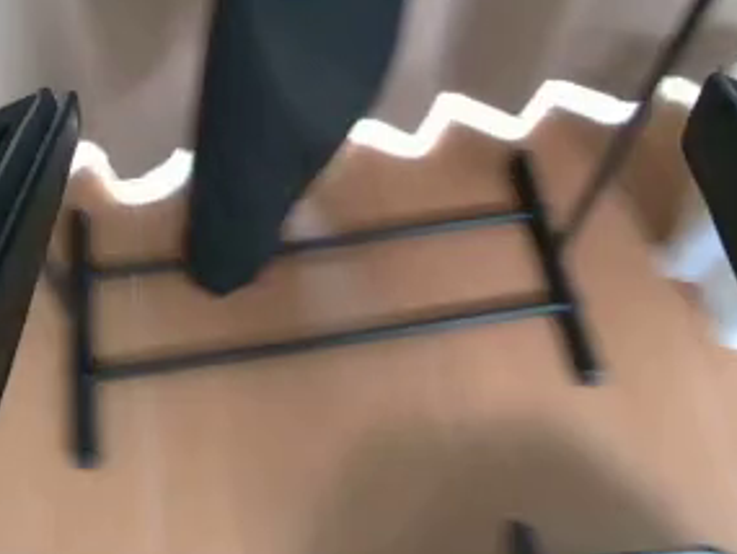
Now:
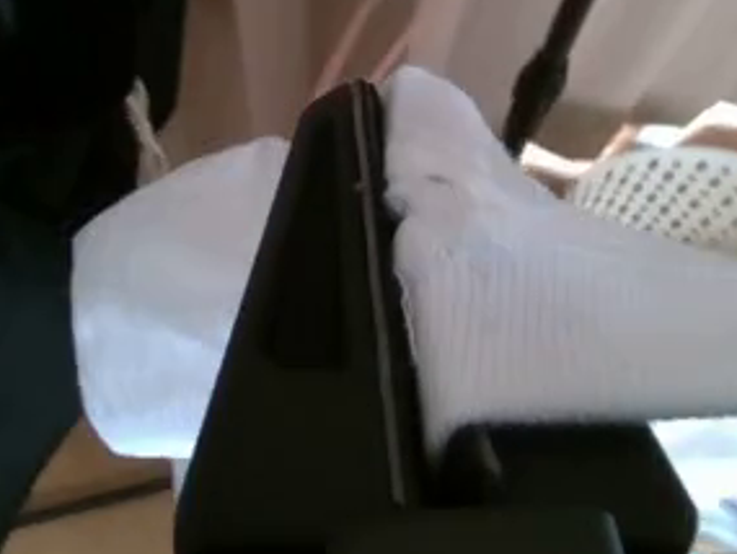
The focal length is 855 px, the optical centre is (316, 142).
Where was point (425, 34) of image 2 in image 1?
out of view
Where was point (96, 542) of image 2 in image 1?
[254, 390]
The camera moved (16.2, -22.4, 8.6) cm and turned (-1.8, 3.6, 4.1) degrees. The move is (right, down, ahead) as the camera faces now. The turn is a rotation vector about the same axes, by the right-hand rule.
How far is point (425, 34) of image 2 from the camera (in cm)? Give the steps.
Match in image 1: out of view, so can't triangulate
Depth ≈ 103.0 cm
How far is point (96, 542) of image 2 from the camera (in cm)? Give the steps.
Match in image 1: (254, 390)
Lens distortion: small
Without the rotation = (254, 390) rotated by (1.8, -3.6, -4.1) degrees = (217, 368)
Disparity in y = 368 - 542 = -174 px
Pixels from centre = 368 - 142 = 226 px
Depth = (focal length * move down - pixels from centre * move ahead) / disparity = (855 * (-22.4) - 226 * 8.6) / (-174) = (-19152 - 1943.6) / (-174) = -21095.6 / (-174) = 121.2 cm
